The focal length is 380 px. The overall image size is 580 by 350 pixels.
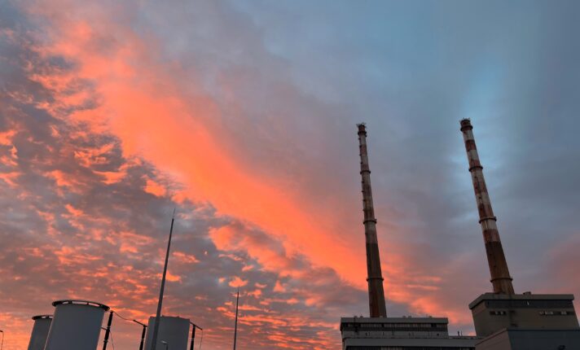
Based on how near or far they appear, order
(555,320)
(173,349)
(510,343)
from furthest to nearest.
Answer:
1. (555,320)
2. (173,349)
3. (510,343)

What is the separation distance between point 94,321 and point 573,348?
1720 inches

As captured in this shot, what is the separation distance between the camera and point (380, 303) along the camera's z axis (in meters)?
77.9

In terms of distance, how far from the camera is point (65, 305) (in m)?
38.1

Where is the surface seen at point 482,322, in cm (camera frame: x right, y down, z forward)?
(3585, 2751, 7075)

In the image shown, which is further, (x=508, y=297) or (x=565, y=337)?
(x=508, y=297)

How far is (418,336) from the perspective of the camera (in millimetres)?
76500

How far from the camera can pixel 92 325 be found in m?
38.3

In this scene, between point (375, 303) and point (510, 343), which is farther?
point (375, 303)

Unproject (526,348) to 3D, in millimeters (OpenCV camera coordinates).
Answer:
(19227, 14130, 30891)

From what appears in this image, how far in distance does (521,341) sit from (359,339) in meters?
44.5

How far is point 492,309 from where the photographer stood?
6875cm

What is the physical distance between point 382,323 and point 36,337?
196 ft

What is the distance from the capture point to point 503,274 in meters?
71.9

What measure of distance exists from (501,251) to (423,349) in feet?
79.7

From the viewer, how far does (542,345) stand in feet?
102

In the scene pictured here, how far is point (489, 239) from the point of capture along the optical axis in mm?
75250

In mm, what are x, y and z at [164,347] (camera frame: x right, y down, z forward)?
(-16489, 22572, 49812)

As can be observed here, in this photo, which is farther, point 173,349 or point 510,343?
point 173,349

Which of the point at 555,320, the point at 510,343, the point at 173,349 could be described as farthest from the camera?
the point at 555,320

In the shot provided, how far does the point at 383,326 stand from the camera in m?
76.7

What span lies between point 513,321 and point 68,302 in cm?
7008

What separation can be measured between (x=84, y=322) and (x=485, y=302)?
213ft
